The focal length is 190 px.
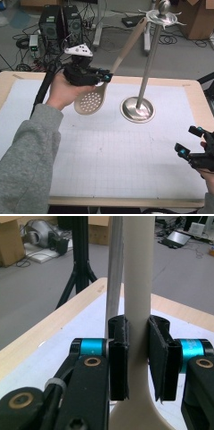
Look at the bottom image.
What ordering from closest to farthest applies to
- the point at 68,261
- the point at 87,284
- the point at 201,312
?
the point at 201,312, the point at 87,284, the point at 68,261

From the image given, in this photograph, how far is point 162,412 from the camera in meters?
0.320

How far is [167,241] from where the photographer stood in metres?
2.857

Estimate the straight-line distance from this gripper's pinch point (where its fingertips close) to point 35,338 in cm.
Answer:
38.5

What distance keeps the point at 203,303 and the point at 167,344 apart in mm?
1877

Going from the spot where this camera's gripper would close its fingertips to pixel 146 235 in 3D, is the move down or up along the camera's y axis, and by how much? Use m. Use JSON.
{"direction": "up", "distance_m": 0.047}

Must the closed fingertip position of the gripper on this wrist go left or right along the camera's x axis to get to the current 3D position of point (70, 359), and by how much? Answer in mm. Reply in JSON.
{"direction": "left", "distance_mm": 31}

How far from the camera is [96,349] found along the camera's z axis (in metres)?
0.084

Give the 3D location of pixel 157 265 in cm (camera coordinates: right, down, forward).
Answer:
(59.9, -68.1, 225.5)

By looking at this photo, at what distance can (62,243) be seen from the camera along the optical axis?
2.174 metres

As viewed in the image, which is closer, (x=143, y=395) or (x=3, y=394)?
(x=143, y=395)

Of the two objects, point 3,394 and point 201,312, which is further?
point 201,312

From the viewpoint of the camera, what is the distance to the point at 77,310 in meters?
0.530

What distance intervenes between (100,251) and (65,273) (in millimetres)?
720

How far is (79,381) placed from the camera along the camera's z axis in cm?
6.3

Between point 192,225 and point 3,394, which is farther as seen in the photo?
point 192,225

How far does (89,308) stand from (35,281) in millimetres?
1465

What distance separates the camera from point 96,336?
0.444 meters

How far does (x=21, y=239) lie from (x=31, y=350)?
196.6cm

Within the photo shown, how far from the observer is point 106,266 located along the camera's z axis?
2138 mm

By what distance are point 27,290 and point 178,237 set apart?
7.802 feet

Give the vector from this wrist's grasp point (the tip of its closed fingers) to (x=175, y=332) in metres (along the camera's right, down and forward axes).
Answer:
(0.152, 0.016, 0.354)

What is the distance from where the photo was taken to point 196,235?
3.044 metres

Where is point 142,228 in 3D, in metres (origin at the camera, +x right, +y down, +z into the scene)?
(0.016, -0.043, 0.086)

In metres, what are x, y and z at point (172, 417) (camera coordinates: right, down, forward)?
(0.109, 0.157, 0.312)

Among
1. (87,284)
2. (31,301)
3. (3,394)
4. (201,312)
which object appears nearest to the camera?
(3,394)
